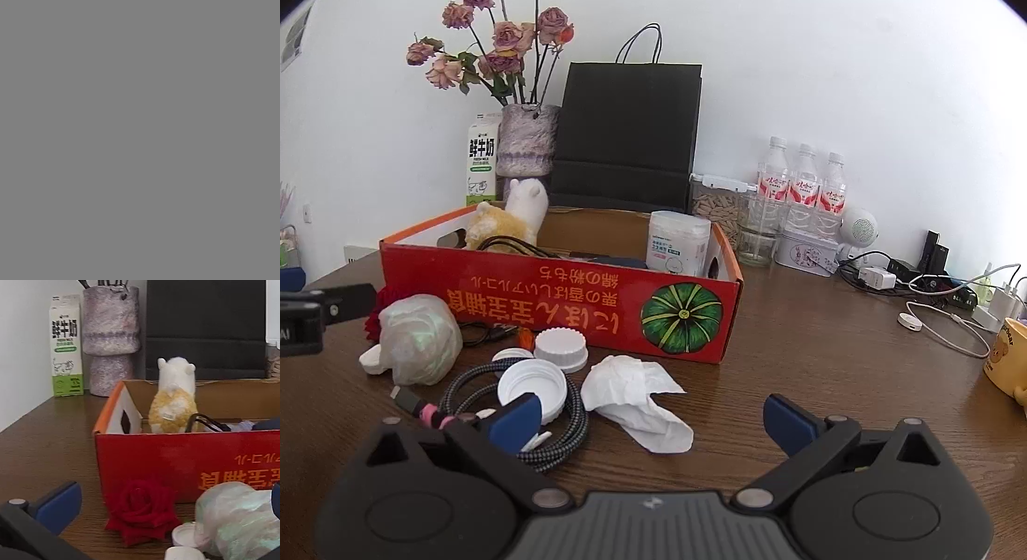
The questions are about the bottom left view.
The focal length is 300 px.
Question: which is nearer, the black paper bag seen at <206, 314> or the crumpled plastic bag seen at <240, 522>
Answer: crumpled plastic bag

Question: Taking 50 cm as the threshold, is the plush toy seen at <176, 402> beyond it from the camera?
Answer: No

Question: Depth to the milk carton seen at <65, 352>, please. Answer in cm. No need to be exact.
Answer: 65

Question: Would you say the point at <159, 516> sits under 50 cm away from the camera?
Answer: Yes

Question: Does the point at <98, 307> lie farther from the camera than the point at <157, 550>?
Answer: Yes

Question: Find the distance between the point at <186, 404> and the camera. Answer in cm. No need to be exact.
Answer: 33

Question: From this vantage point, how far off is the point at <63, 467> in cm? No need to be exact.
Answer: 34

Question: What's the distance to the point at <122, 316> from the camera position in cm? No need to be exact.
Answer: 59

